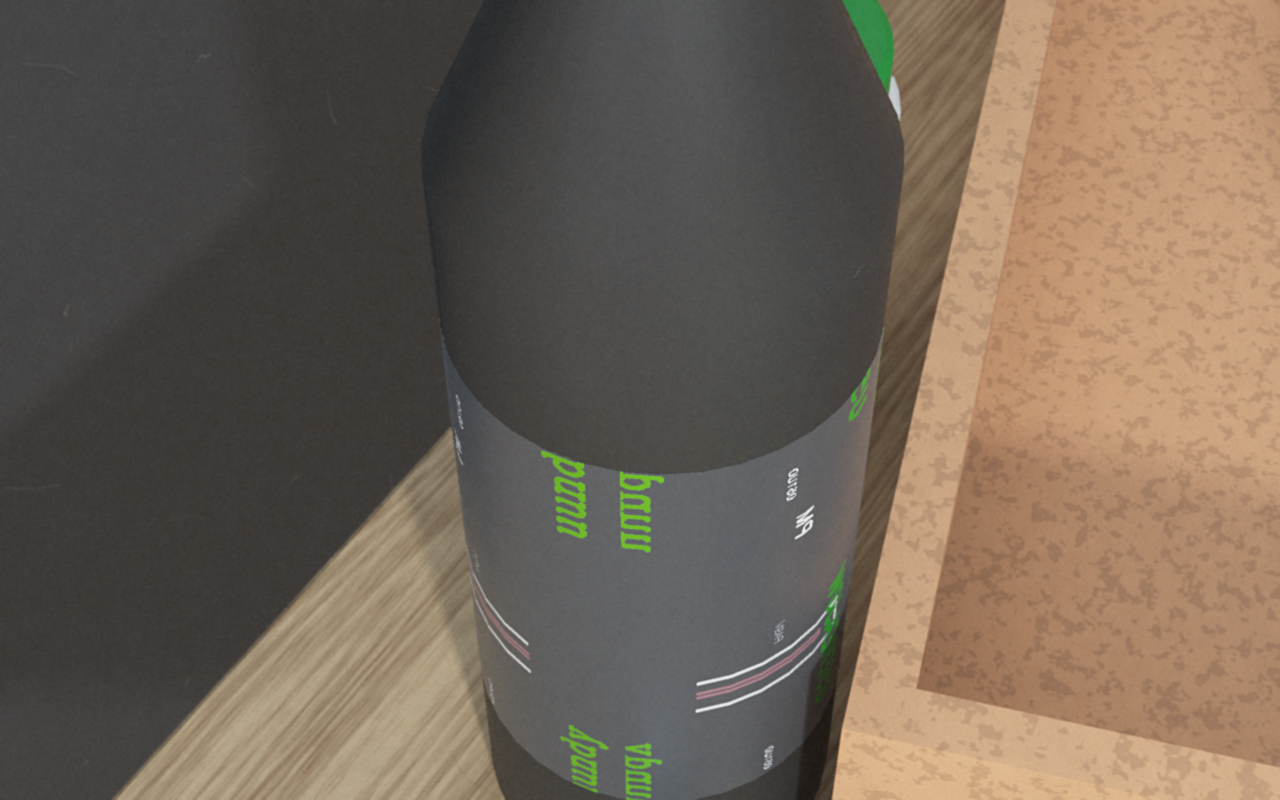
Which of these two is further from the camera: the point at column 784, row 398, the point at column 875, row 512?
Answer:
For the point at column 784, row 398 versus the point at column 875, row 512, the deeper object is the point at column 875, row 512.
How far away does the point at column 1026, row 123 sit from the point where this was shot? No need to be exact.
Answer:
In camera coordinates, the point at column 1026, row 123 has a depth of 49 cm.
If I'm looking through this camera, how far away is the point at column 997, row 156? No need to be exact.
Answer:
The point at column 997, row 156 is at a depth of 48 cm.
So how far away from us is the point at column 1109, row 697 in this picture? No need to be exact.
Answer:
The camera sees the point at column 1109, row 697 at a depth of 48 cm.
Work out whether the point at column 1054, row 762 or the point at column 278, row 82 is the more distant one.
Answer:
When the point at column 1054, row 762 and the point at column 278, row 82 are compared by camera distance, the farther is the point at column 278, row 82.
